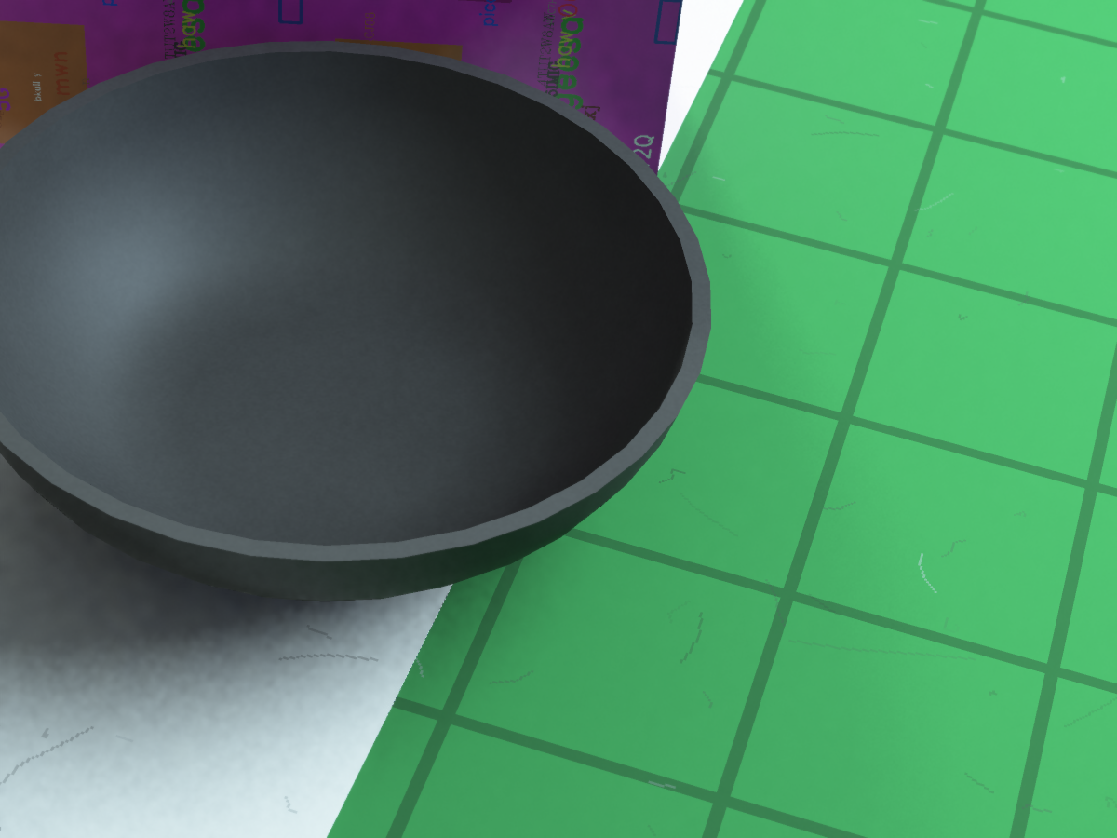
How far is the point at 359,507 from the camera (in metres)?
0.399

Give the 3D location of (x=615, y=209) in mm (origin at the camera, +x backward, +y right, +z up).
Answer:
(-421, 10, 35)

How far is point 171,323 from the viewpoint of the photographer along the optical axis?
42.5 cm

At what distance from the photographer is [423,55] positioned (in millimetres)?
433

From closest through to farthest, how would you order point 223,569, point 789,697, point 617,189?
point 223,569 < point 789,697 < point 617,189

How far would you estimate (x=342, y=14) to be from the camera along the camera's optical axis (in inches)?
17.19

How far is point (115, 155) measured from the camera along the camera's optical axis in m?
0.423

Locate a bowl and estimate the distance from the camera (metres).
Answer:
[336,317], 0.430 metres

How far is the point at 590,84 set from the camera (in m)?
0.449

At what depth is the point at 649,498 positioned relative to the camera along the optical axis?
412mm

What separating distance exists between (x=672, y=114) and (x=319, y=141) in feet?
0.265

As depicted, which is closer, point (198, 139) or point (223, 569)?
point (223, 569)

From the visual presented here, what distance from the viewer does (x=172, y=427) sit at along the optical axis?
0.408 meters

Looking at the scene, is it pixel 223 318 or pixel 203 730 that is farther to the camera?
pixel 223 318

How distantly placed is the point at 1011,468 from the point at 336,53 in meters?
0.136

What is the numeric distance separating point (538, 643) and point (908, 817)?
0.063 metres

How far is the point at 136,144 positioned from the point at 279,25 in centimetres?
3.5

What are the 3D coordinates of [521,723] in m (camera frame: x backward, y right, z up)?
(-0.377, -0.006, -0.046)
